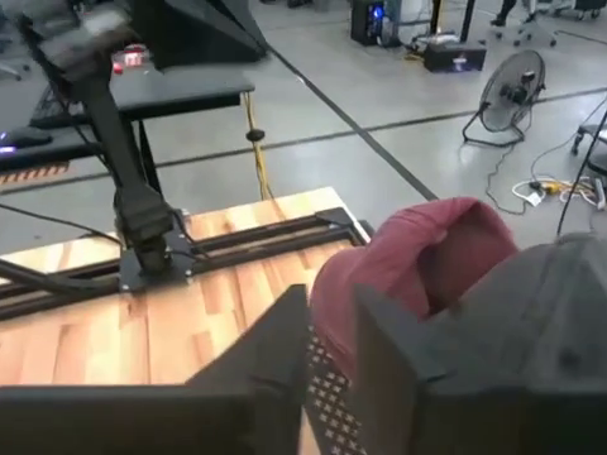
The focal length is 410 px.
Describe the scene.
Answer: A wooden tabletop with black metal rails fixed to it stands in a large room with a grey floor. A crumpled reddish cloth lies at the table's edge, near the blurry dark jaws of a gripper. Cables, a desk and other equipment are visible in the background.
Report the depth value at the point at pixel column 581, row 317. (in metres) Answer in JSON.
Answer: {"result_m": 0.20}
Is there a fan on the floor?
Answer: Yes, a fan is standing on the floor in the background.
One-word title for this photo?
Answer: Workshop
